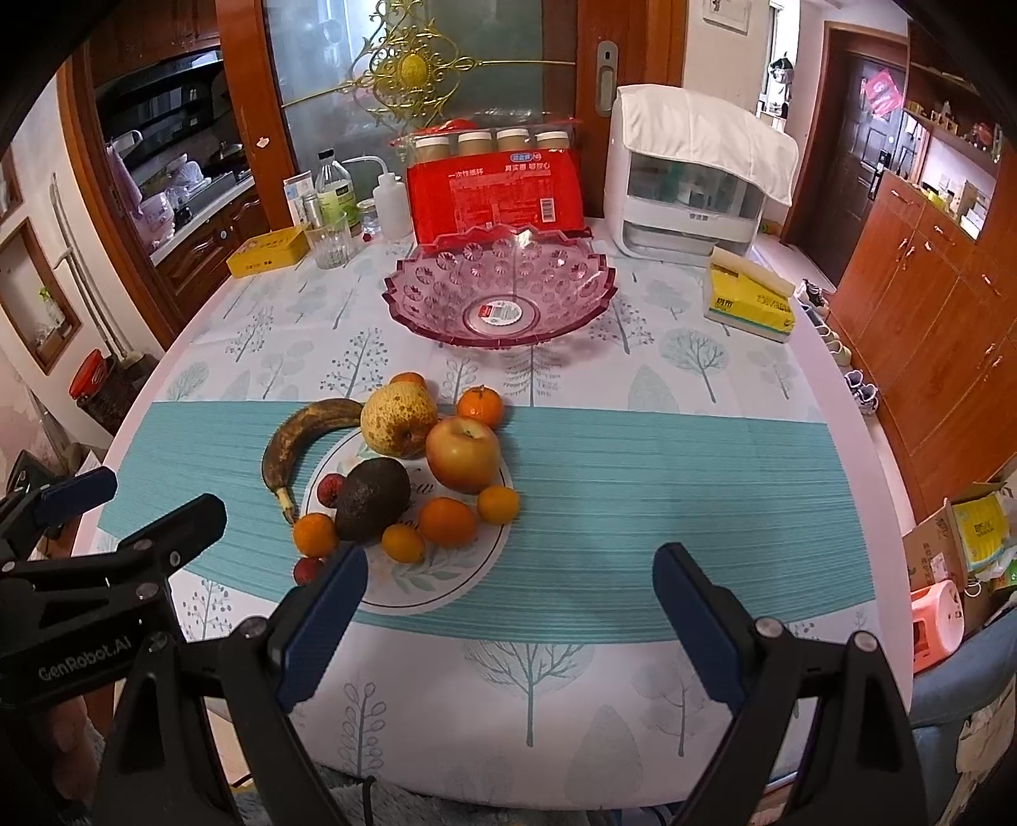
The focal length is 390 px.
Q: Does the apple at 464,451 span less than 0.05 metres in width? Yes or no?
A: No
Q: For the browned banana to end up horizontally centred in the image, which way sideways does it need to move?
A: Right
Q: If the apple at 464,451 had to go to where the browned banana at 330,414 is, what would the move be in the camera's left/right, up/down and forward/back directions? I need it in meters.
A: Left: 0.150 metres, up: 0.035 metres, forward: 0.065 metres
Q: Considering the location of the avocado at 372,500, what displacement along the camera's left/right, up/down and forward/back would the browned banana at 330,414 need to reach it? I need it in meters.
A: Right: 0.077 metres, down: 0.074 metres, back: 0.077 metres
